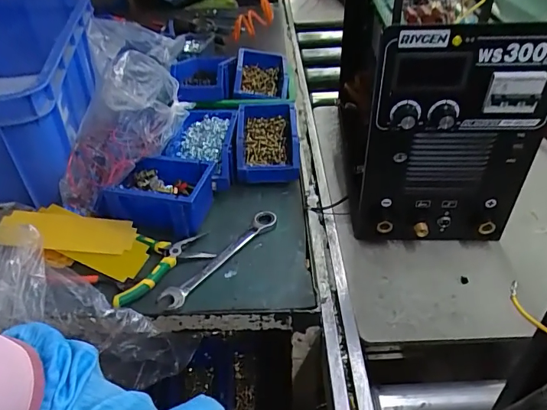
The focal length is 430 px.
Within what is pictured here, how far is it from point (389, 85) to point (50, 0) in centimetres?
85.7

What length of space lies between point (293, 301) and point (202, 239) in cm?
16.6

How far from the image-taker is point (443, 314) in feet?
1.750

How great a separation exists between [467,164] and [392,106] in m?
0.132

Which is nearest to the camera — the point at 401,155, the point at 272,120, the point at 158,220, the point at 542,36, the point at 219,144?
the point at 542,36

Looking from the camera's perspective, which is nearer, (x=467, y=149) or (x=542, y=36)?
(x=542, y=36)

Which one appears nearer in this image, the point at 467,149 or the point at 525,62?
the point at 525,62

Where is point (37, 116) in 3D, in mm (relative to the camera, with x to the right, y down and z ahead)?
(-318, -119, 577)

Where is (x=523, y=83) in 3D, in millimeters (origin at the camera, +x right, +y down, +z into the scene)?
(271, -131, 474)

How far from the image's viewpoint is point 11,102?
56.0cm

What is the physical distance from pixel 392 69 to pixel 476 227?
0.869 feet

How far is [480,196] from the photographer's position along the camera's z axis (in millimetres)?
575

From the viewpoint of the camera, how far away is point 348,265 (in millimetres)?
606

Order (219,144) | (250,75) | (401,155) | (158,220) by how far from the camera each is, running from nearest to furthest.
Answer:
(401,155)
(158,220)
(219,144)
(250,75)

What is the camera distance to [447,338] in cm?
50.7

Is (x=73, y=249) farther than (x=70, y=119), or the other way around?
(x=70, y=119)

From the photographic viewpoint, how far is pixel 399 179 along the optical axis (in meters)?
0.565

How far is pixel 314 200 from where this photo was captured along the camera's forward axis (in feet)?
2.125

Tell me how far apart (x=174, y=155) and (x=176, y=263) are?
19.8 centimetres

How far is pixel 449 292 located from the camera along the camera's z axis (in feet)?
1.827

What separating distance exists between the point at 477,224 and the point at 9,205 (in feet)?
2.167

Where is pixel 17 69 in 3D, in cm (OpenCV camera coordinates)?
(-62.1, -32.7, 103.9)

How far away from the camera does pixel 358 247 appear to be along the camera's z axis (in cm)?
63.2
